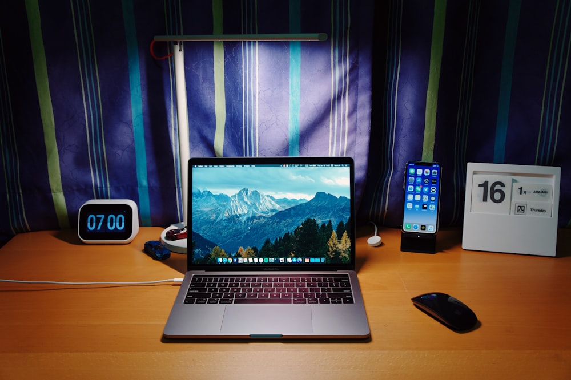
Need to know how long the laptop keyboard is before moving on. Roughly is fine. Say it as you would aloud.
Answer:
twenty-seven centimetres
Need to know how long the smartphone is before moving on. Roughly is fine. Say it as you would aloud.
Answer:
thirteen centimetres
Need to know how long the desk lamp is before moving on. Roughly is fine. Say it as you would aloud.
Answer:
thirty-nine centimetres
